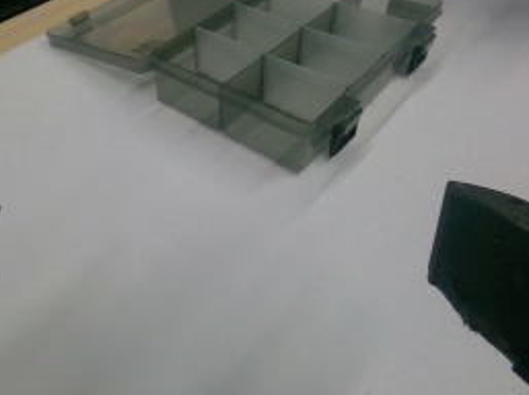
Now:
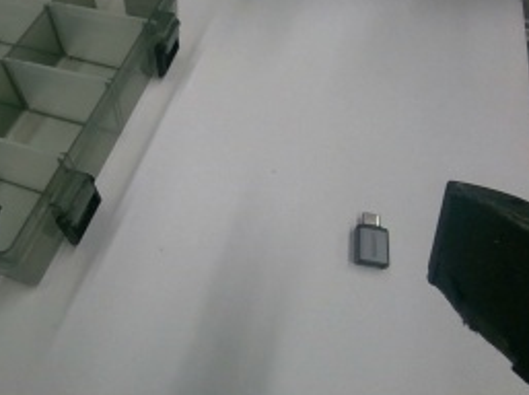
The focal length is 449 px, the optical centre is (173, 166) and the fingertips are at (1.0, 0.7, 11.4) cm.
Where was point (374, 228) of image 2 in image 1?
out of view
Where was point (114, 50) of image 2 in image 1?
[383, 42]
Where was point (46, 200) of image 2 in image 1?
[333, 109]
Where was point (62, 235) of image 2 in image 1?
[329, 142]
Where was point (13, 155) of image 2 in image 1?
[310, 81]
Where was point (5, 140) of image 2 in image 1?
[307, 68]
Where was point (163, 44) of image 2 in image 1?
[422, 46]
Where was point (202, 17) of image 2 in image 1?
[445, 44]
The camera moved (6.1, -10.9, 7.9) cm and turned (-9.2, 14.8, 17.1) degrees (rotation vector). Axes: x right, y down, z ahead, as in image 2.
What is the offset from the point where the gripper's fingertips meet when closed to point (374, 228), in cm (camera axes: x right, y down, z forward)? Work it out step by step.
Match in image 1: out of view, so can't triangulate
Depth by eye ~ 21.1 cm
Right of the camera ~ 9.6 cm
Down from the camera ~ 2.9 cm
From the fingertips = (right, down, depth) - fingertips = (9.6, 2.9, 21.1) - (1.0, 0.7, 11.4) = (8.6, 2.2, 9.7) cm
Between the fingers? no
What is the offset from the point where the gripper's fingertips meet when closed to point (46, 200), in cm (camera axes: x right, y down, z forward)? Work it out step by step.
Match in image 1: (333, 109)
Lens distortion: small
Corrected for the turn = (333, 109) rotated by (9.2, -14.8, -17.1) degrees = (182, 11)
Disparity in y = 11 - 200 = -189 px
Pixels from centre = 11 - 166 = -155 px
Depth = (focal length * move down - pixels from centre * move ahead) / disparity = (449 * (-10.9) - (-155) * 7.9) / (-189) = (-4894.1 - (-1224.5)) / (-189) = -3669.6 / (-189) = 19.4 cm
Right of the camera = (x - centre x) * depth / focal length = (46 - 173) * 19.4 / 449 = -5.5 cm
Down from the camera = (y - centre y) * depth / focal length = (200 - 166) * 19.4 / 449 = 1.5 cm
From the fingertips = (right, down, depth) - fingertips = (-5.5, 1.5, 19.4) - (1.0, 0.7, 11.4) = (-6.5, 0.8, 8.0) cm
Between the fingers? no
